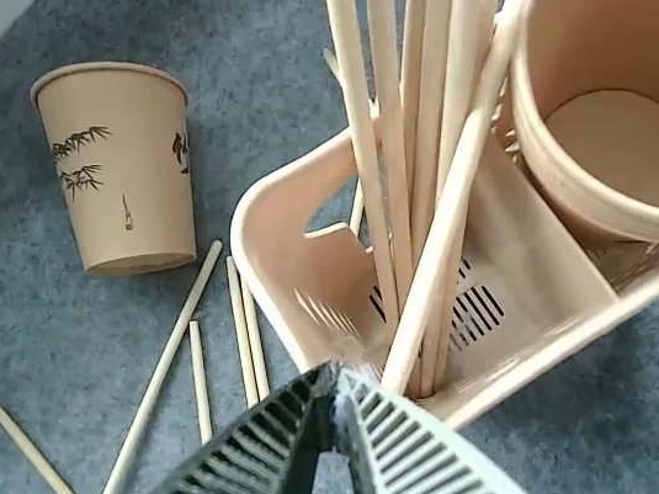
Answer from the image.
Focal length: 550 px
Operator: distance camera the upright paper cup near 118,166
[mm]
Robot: Around 261 millimeters.
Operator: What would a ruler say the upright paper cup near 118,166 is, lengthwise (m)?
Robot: around 0.101 meters
